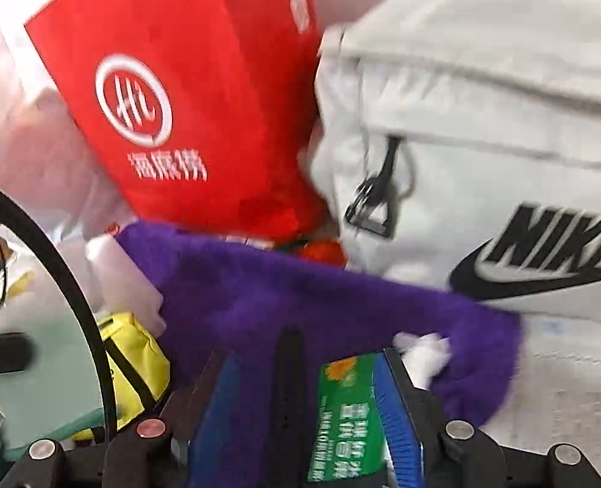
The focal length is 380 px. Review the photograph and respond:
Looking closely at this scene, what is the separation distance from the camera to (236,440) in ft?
0.718

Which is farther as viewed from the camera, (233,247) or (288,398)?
(233,247)

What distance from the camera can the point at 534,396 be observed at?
193 mm

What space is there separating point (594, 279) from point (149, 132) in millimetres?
343

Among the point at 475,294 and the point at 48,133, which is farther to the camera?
the point at 48,133

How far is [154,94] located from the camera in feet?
0.816

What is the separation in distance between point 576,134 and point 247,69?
0.198 meters

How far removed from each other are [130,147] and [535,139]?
31.5 cm

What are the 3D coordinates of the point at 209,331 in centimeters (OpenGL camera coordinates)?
(-7.2, -6.8, -28.5)

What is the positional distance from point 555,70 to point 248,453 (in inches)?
11.53

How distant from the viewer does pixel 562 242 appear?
0.177m

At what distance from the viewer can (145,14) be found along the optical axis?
199 millimetres

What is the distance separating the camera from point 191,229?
36.2 centimetres

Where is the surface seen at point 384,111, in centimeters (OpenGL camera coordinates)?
(4.8, 7.6, -20.2)

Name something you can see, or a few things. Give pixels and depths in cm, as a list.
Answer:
- strap [289,396]: 23.3 cm
- sachet [347,415]: 20.1 cm

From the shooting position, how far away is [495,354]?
19.3 cm

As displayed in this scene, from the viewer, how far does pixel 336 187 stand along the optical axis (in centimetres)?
25.5

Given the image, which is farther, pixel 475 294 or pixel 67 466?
pixel 475 294
